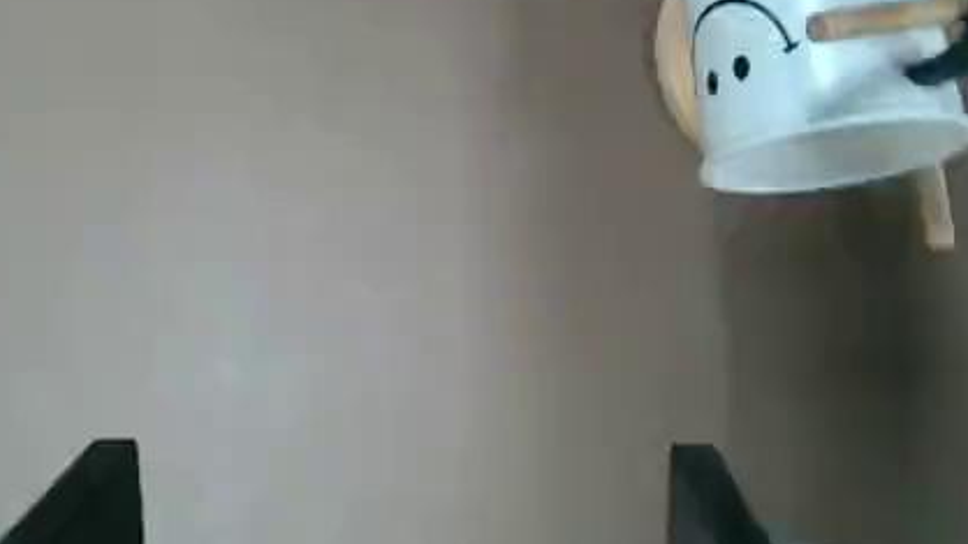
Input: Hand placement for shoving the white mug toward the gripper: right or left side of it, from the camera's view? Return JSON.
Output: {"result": "right"}
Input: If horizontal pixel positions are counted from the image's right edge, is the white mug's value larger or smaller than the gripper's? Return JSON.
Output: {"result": "smaller"}
